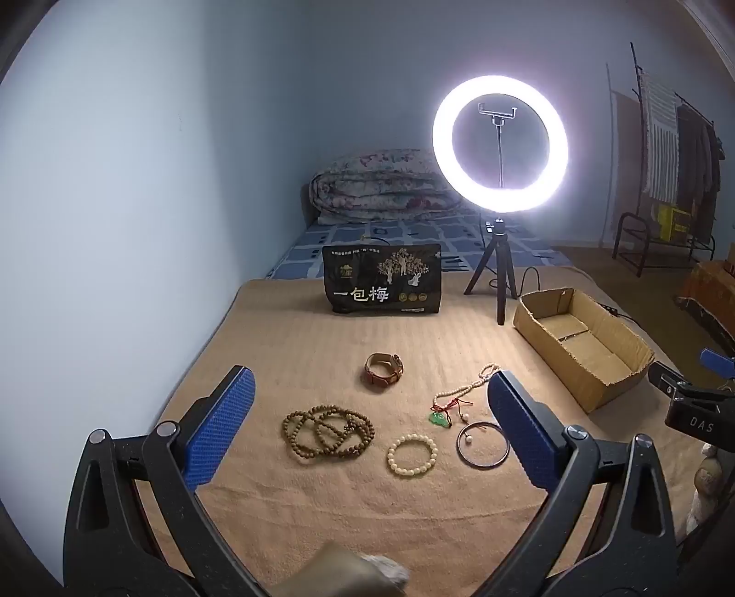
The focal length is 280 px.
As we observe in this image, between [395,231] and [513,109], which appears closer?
[513,109]

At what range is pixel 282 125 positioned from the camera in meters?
0.936

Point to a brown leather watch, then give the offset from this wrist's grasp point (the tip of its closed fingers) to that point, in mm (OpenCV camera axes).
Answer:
(384, 371), offset (26, 95, 304)

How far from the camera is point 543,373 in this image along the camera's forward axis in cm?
38.0

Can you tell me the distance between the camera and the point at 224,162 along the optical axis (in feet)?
1.906

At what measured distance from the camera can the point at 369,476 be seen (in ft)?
0.902

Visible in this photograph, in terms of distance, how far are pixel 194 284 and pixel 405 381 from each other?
17.33 inches

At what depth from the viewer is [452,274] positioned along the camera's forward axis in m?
0.716

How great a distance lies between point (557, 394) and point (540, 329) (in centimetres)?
11.0

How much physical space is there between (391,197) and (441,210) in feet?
0.791

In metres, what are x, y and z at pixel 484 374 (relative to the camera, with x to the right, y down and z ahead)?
(0.180, 0.132, 0.398)

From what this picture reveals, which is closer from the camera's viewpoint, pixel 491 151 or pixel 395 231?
pixel 491 151

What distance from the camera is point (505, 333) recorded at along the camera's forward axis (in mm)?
486

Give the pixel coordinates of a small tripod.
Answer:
(500,256)

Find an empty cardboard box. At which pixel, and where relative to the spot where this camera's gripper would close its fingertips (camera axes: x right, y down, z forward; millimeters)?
(586, 345), offset (411, 70, 278)

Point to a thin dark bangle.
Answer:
(483, 444)

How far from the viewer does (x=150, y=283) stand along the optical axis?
0.367m

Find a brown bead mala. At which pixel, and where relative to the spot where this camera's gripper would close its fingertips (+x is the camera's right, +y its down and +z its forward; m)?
(329, 434), offset (-0.051, 0.154, 0.201)

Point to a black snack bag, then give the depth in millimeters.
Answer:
(382, 280), 558 millimeters

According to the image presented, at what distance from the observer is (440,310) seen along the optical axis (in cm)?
57.8

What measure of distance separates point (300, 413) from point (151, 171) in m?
0.463

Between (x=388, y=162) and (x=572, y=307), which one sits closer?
(x=572, y=307)

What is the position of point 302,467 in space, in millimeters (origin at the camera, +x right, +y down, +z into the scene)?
(-80, 216, 287)
